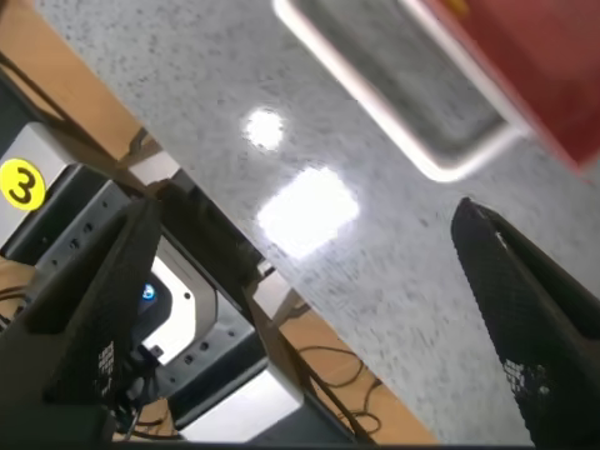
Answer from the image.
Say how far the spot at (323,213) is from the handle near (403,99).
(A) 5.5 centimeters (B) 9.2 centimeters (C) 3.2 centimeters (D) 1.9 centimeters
B
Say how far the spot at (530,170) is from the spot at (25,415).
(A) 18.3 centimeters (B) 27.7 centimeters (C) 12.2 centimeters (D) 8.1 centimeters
B
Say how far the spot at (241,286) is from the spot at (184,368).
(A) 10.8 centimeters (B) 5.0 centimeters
A
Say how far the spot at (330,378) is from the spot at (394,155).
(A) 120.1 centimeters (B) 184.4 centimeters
A
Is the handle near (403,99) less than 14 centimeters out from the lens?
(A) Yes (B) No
B
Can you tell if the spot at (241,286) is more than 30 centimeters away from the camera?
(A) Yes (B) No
A
